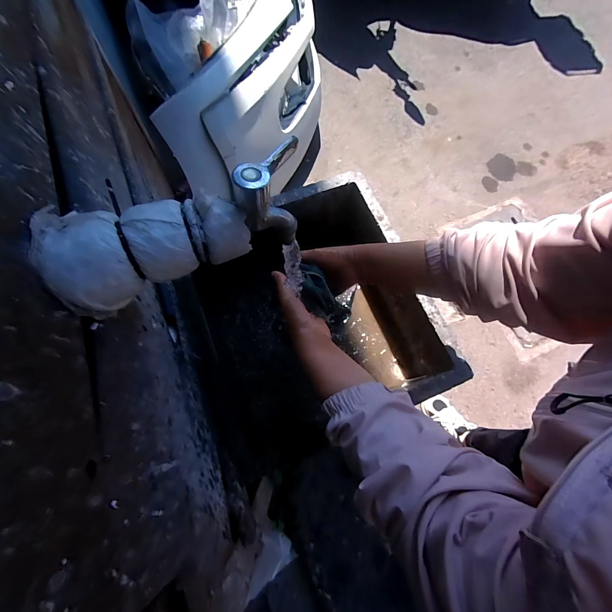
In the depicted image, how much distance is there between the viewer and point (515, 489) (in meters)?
0.231

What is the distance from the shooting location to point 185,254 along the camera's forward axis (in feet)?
0.763

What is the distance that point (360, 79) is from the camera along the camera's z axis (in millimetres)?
1574

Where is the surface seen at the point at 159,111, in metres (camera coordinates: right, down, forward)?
(-0.483, -0.641, 0.999)

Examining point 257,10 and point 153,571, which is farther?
point 257,10

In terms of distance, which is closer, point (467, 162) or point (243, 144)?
point (243, 144)

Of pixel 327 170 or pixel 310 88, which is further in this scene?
pixel 327 170

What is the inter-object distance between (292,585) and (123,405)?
3.241 ft

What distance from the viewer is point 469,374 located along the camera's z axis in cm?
53.6

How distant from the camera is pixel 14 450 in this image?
5.56 inches

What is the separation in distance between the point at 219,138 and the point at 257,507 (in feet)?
3.612

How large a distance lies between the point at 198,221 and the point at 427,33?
2.170 meters

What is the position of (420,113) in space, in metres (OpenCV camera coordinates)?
(0.578, -0.973, 1.530)

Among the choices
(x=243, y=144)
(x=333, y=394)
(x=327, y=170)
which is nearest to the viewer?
(x=333, y=394)

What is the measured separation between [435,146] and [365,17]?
0.932 m

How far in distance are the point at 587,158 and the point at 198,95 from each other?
5.971 feet

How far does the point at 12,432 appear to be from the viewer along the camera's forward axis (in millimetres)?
143

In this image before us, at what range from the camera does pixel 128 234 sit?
216 mm

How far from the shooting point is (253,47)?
1.085m

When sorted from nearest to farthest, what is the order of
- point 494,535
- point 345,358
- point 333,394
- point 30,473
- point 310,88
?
1. point 30,473
2. point 494,535
3. point 333,394
4. point 345,358
5. point 310,88

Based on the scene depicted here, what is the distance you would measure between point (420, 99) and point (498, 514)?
6.139ft

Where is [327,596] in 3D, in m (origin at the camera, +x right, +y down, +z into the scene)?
(0.064, 0.852, 0.887)

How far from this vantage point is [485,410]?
1.102m
